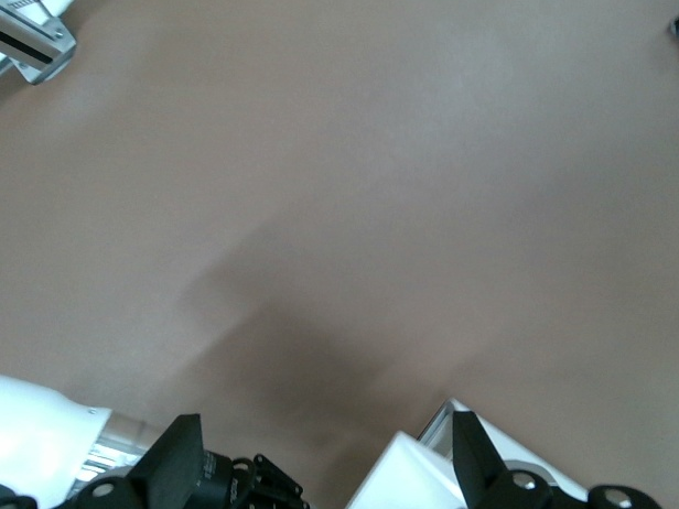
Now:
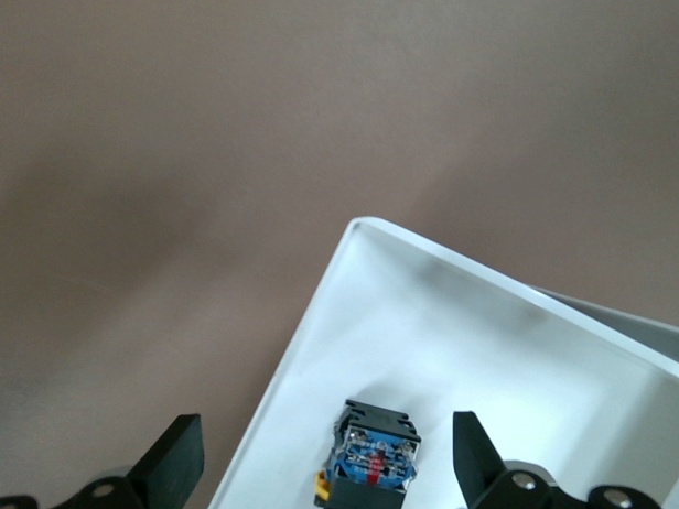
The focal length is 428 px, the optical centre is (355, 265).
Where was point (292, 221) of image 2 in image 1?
[320, 345]
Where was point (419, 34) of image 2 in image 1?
[413, 241]
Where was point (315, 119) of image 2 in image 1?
[342, 285]
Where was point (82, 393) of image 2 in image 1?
hidden
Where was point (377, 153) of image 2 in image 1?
[378, 310]
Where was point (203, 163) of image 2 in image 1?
[271, 303]
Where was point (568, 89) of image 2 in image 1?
[509, 283]
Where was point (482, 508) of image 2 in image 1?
on the gripper
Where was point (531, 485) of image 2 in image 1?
on the gripper
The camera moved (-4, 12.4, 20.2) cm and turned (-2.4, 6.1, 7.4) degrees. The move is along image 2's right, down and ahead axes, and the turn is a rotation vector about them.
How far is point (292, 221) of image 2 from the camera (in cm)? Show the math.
Same point in image 1: (320, 345)
Lens distortion: small
Without the rotation = (320, 345) rotated by (2.4, -6.1, -7.4) degrees = (284, 334)
Disparity in y = 334 - 221 = 113 px
Pixels from centre = 334 - 265 = 69 px
Depth = (focal length * move down - pixels from centre * move ahead) / disparity = (428 * 12.4 - 69 * 20.2) / 113 = (5307.2 - 1393.8) / 113 = 3913.4 / 113 = 34.6 cm
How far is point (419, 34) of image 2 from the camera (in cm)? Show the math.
Same point in image 1: (413, 241)
Lens distortion: small
Without the rotation = (413, 241) rotated by (2.4, -6.1, -7.4) degrees = (363, 219)
Disparity in y = 219 - 34 = 185 px
Pixels from centre = 219 - 265 = -46 px
Depth = (focal length * move down - pixels from centre * move ahead) / disparity = (428 * 12.4 - (-46) * 20.2) / 185 = (5307.2 - (-929.2)) / 185 = 6236.4 / 185 = 33.7 cm
